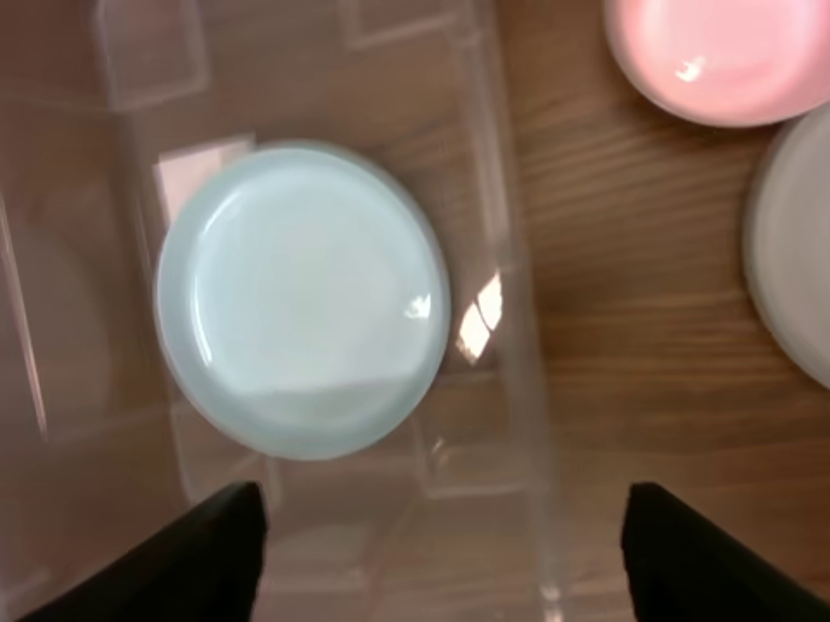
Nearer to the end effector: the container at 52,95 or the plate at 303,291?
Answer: The plate — that one's closer.
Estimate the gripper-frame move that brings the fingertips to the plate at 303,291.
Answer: The hand-frame displacement from the fingertips to the plate at 303,291 is 0.081 m to the left, 0.061 m down and 0.242 m forward.
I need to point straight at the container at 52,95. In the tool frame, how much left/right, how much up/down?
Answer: Move 0.237 m to the left and 0.049 m up.
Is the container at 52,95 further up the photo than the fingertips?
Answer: Yes.
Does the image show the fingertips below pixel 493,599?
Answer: No.
